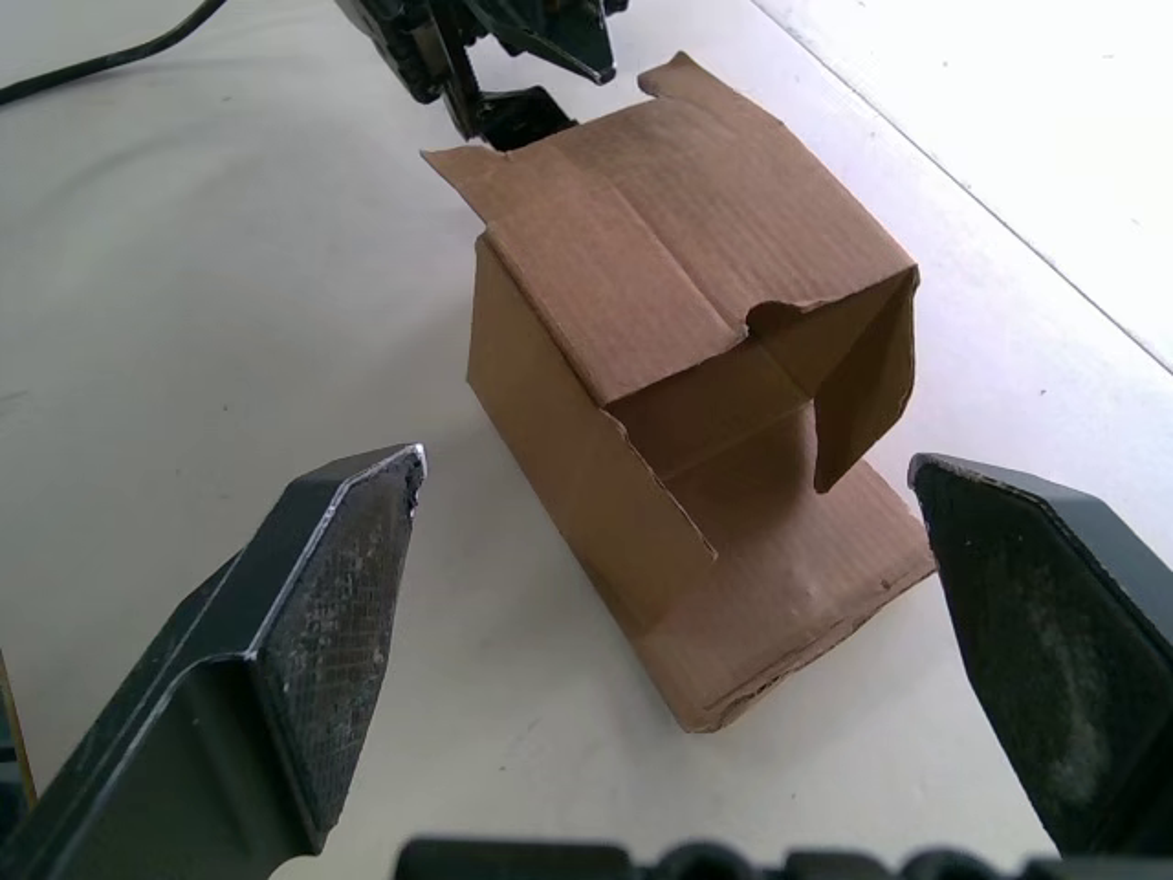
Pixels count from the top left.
<question>To grasp the small cardboard box at (x=690, y=358), what opening width is needed?</question>
<answer>I'd estimate 120 mm.</answer>
<question>How far back from the lens is the small cardboard box at (x=690, y=358)?</question>
<answer>It's about 170 mm away.</answer>
